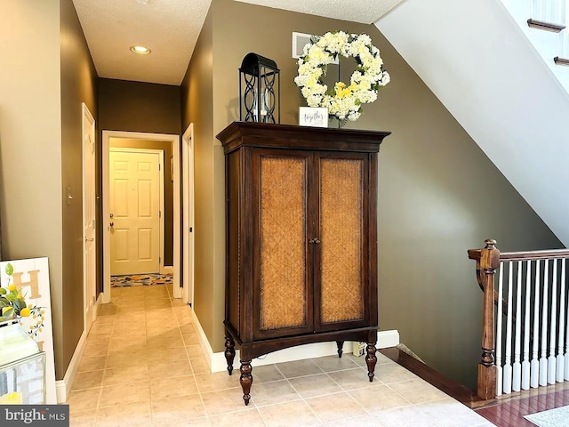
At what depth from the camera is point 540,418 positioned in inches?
96.3

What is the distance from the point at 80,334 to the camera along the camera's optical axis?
11.0 feet

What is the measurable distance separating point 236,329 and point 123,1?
2.58 meters

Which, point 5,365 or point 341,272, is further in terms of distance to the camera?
point 341,272

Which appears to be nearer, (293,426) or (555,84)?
(293,426)

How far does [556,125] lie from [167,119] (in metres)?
4.22

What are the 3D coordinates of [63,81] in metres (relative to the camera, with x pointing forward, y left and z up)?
(2.73, 1.47, 0.88)

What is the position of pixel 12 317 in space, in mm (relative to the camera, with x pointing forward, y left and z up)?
(1435, 951, -363)

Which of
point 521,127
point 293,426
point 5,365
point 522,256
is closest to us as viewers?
point 5,365

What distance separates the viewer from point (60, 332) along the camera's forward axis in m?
2.64

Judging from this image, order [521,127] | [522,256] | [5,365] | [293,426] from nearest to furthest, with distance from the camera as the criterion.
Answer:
[5,365] → [293,426] → [522,256] → [521,127]

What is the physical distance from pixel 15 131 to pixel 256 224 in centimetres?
159

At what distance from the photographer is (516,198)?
417cm

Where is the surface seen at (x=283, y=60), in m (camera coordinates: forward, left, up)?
(3.26, 0.01, 1.22)

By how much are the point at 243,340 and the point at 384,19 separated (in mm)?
2805

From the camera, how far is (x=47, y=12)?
101 inches

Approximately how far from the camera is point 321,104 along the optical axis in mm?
2949

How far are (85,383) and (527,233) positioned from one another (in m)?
4.27

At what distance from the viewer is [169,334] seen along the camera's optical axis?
12.9 ft

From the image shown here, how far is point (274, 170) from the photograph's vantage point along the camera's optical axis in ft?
8.72

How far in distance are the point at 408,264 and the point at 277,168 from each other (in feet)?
5.62

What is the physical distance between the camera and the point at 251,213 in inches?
102

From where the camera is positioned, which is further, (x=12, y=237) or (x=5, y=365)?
(x=12, y=237)
